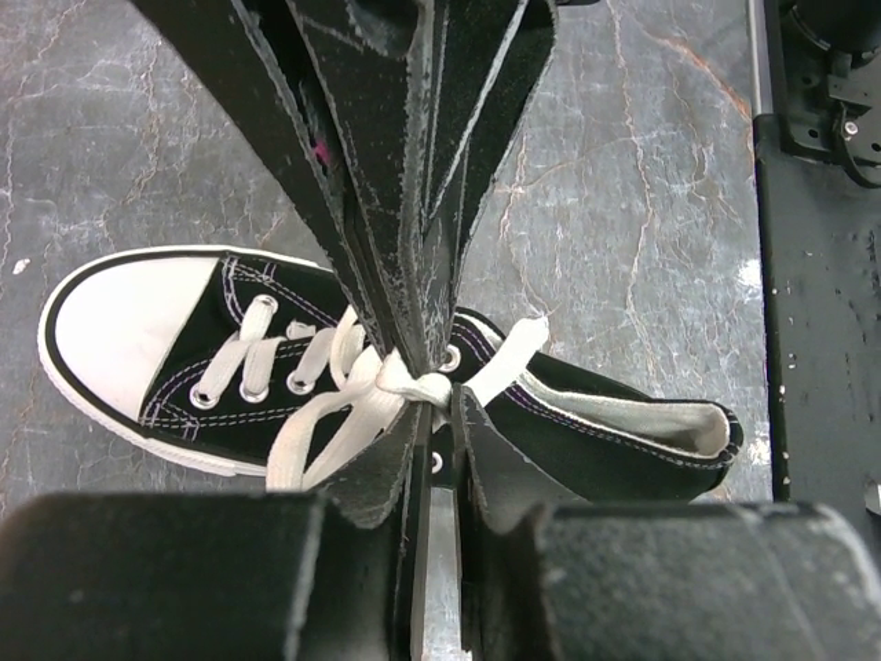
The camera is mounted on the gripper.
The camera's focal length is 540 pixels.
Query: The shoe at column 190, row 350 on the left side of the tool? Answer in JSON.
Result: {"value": true}
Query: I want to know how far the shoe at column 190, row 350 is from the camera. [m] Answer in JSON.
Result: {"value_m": 0.190}
